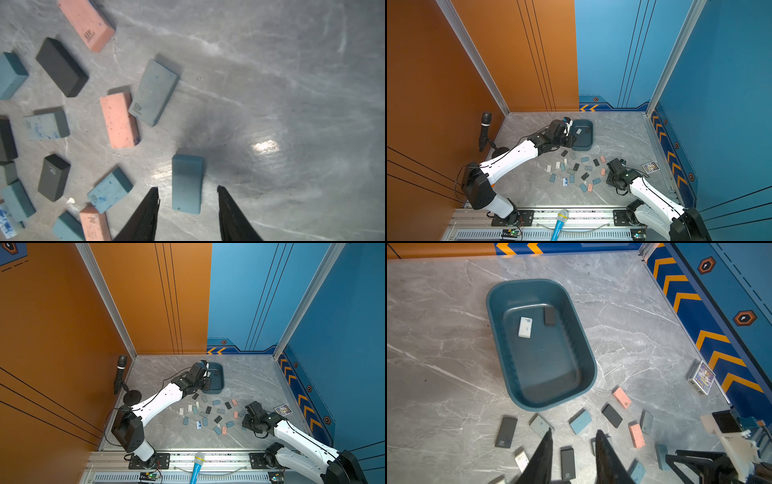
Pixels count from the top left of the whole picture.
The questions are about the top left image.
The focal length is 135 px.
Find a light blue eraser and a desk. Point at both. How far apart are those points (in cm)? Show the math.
Light blue eraser: at (186, 185), depth ~ 11.3 cm
Desk: at (292, 83), depth ~ 9.4 cm
Gap across the image ~ 10.4 cm
Depth gap = 11.3 - 9.4 = 1.9 cm
Total distance = sqrt(gap across the image**2 + depth gap**2) = sqrt(10.4**2 + 1.9**2) = 10.6 cm
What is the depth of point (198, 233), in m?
0.129
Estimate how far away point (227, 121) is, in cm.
10.7
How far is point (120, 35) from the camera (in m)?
0.114
